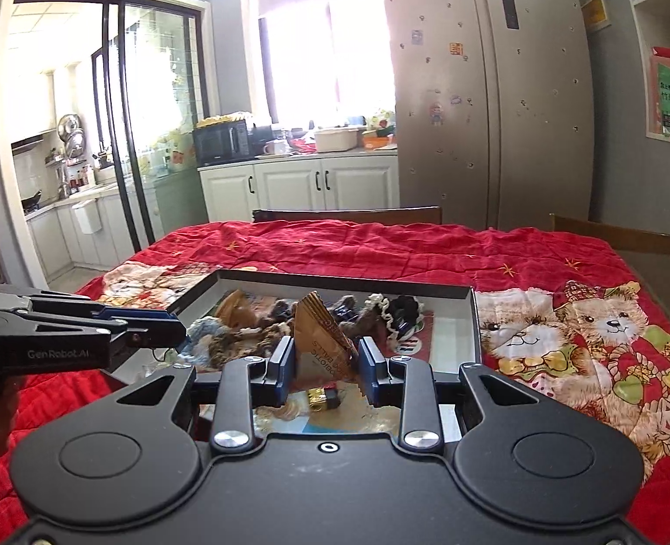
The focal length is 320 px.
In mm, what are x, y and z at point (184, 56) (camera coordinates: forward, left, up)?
(1845, 1121, 1619)

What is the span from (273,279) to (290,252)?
0.489ft

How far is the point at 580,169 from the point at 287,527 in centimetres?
156.6

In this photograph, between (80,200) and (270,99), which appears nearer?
(270,99)

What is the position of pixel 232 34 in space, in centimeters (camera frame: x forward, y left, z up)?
(187.0, 76.6, 179.3)

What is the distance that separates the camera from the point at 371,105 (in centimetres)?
197.3

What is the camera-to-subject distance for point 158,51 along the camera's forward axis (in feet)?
5.458

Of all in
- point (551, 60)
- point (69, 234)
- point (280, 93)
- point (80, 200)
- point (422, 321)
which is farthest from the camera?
point (69, 234)

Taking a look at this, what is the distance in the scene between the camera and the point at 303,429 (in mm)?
224

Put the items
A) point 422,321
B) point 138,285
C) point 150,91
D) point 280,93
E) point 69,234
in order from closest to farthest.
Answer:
point 422,321
point 138,285
point 150,91
point 280,93
point 69,234

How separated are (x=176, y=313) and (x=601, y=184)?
162.0 centimetres

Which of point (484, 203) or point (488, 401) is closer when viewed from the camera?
point (488, 401)

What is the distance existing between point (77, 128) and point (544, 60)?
4.343 m

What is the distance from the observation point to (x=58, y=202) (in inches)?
99.55

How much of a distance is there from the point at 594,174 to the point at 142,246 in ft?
8.374

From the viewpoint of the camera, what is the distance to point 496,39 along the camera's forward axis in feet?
3.103

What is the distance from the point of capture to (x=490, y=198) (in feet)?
4.130

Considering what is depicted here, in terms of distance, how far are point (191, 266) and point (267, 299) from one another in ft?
0.715

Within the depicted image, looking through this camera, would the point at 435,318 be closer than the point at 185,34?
Yes

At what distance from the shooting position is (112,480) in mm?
36

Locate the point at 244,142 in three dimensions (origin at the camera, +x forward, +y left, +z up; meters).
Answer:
(1.870, 0.570, 0.817)

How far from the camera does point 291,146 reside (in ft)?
6.450

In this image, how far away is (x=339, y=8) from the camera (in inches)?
67.06
